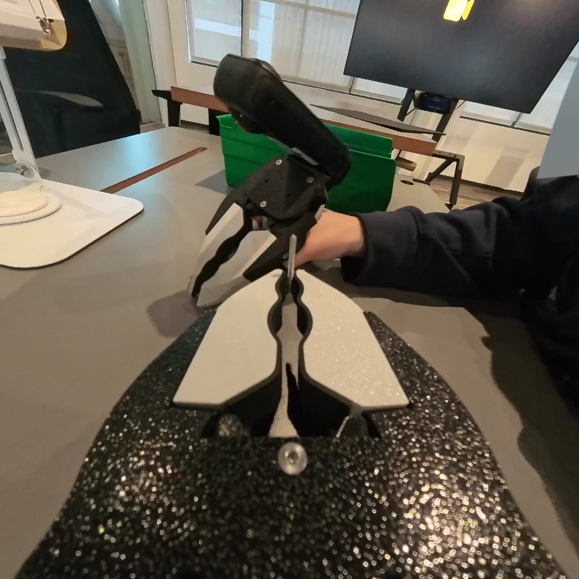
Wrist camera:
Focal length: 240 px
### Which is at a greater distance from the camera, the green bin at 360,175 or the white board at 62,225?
green bin

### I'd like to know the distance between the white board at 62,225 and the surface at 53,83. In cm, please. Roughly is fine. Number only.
97

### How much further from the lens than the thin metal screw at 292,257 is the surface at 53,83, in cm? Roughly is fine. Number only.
68

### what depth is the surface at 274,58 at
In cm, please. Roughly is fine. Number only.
324

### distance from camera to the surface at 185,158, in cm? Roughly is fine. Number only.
52

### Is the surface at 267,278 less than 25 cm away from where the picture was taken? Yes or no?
yes

